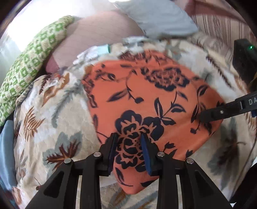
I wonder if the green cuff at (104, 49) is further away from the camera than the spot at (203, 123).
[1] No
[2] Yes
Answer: 2
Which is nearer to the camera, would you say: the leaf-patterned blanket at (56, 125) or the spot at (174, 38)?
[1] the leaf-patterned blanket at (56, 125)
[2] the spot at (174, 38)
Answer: 1
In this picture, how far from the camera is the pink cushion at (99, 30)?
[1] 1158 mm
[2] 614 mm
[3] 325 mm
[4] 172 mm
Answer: 3
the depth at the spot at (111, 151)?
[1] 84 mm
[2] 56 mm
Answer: 1
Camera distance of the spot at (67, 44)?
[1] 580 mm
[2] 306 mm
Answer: 2
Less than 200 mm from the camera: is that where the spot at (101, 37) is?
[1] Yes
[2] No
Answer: 2
